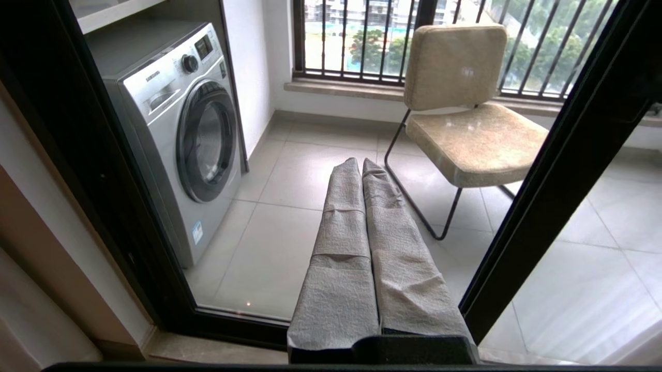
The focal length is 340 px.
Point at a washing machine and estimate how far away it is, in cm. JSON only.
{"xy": [159, 60], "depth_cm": 99.8}
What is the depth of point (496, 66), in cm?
166.5
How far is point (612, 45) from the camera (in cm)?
42.6
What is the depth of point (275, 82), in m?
2.113
